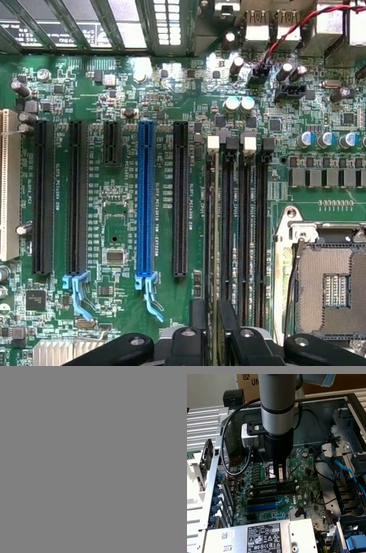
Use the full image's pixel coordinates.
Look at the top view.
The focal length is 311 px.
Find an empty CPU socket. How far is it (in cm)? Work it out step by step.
Pixel: (335, 283)
Edges: (334, 339), (339, 243)
Span in pixels = sqrt((339 - 334)^2 + (339 - 243)^2) = 96 px
Physical span ≈ 5.9 cm
Distance = focal length * physical span / span in pixels = 311 * 5.9 / 96 = 19.1 cm
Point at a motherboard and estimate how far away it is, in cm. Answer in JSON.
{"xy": [117, 236], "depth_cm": 18.9}
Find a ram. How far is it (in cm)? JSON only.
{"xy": [212, 236], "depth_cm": 18.8}
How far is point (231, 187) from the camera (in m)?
0.19
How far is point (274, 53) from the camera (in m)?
0.19
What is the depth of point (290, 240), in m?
0.19
